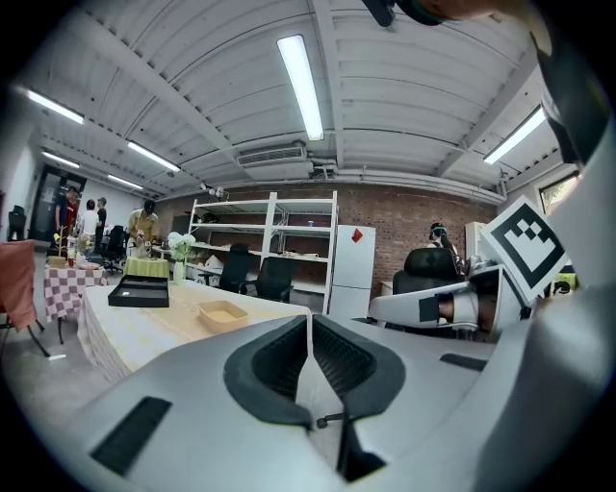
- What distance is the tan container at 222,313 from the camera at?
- Estimated at 0.433 meters.
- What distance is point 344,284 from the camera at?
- Estimated at 1.865 meters.
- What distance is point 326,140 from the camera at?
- Estimated at 2.012 meters.
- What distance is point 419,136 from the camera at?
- Estimated at 1.476 meters.
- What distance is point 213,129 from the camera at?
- Estimated at 1.673 meters.
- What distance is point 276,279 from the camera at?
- Estimated at 1.776 meters.
